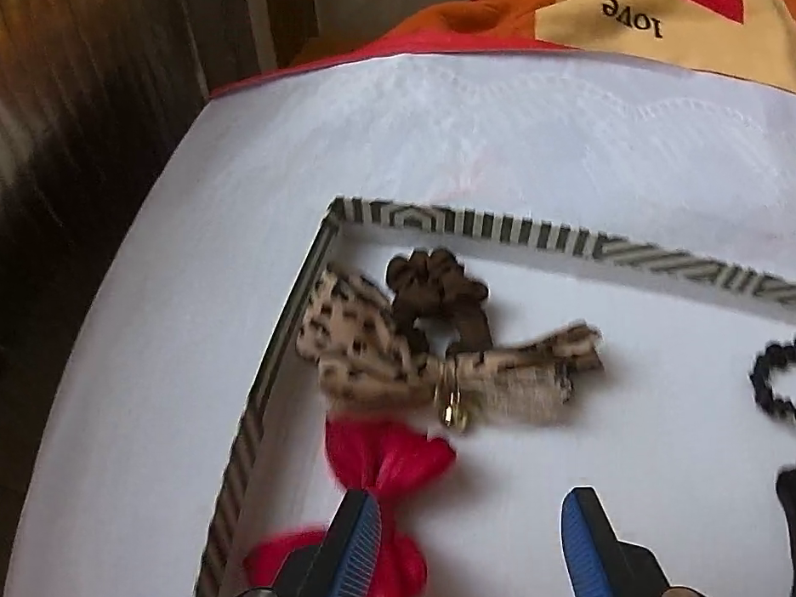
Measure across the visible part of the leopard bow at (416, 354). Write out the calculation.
True size ≈ 12.7 cm
Endpoints: (301, 327), (572, 391)
Size in the image = sqrt((572 - 301)^2 + (391 - 327)^2) = 278 px
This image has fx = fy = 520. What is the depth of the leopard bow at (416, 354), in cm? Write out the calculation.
Depth = focal length * true size / size in the image = 520 * 12.7 / 278 = 23.8 cm
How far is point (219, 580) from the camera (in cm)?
18.2
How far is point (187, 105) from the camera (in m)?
0.449
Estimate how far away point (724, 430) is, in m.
0.254
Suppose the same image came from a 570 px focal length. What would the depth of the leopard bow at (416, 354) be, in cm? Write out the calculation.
Depth = focal length * true size / size in the image = 570 * 12.7 / 278 = 26.0 cm
